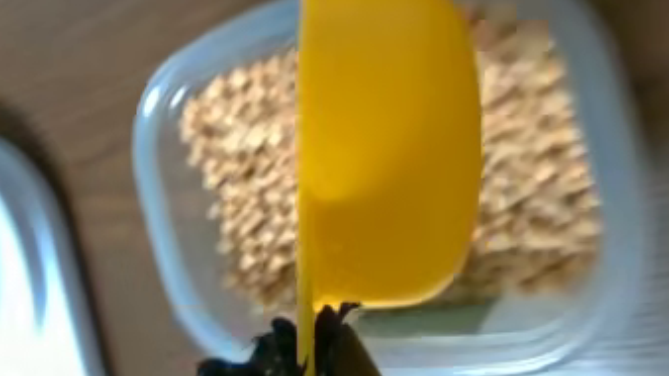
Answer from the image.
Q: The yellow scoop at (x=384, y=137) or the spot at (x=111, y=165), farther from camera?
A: the spot at (x=111, y=165)
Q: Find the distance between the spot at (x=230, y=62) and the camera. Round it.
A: 9 inches
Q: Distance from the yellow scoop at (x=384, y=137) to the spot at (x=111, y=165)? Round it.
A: 11 inches
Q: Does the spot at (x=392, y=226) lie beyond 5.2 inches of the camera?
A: no
